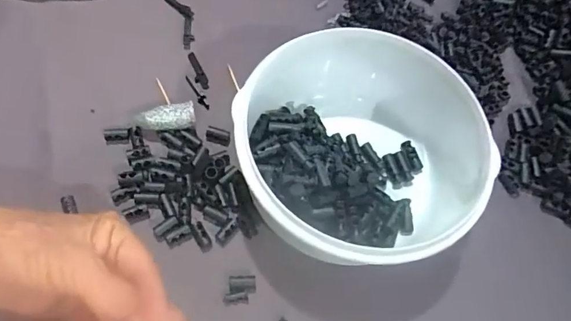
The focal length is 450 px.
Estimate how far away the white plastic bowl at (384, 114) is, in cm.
31.8
